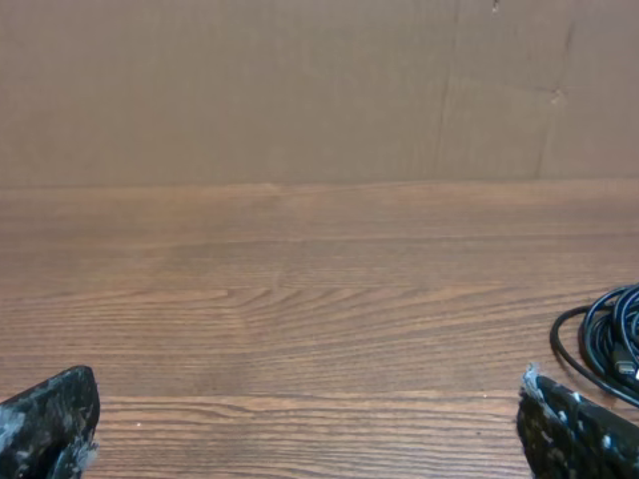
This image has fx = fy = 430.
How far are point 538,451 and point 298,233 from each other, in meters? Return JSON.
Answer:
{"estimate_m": 0.415}
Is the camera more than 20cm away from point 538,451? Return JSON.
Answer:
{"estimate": false}
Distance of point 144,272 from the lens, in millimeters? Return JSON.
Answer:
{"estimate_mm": 432}
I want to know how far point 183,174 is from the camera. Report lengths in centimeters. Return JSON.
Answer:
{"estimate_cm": 61.9}
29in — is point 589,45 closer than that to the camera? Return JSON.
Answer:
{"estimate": true}
